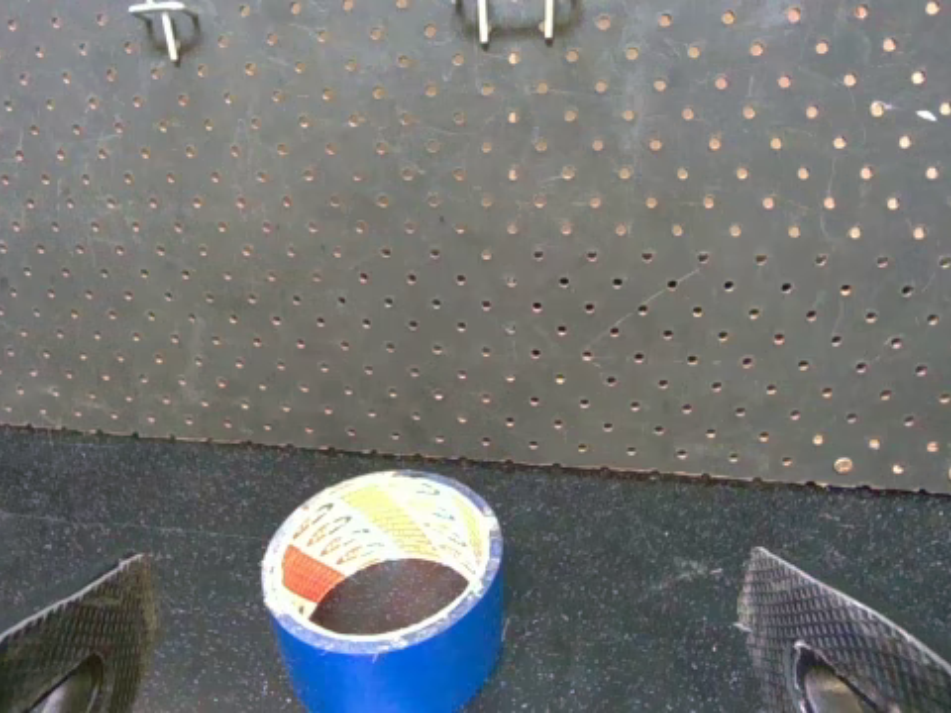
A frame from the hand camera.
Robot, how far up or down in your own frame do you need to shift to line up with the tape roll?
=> down 155 millimetres
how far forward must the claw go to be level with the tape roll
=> about 139 millimetres
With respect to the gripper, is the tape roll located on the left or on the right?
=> left
